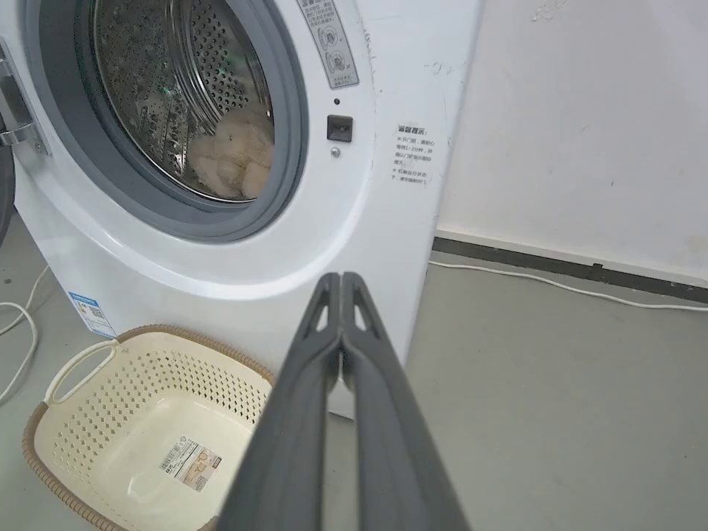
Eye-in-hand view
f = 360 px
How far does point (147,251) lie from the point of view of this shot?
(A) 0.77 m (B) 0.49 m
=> B
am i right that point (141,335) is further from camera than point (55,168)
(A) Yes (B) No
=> A
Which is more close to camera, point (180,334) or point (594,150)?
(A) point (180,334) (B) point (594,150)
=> A
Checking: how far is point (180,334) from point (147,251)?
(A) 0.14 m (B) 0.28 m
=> A
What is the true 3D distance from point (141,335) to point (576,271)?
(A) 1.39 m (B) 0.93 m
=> B
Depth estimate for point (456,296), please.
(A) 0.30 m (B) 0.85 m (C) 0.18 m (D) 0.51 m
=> B
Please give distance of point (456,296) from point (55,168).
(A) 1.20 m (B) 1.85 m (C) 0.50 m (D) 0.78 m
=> D
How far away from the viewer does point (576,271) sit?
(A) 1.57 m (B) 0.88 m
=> B
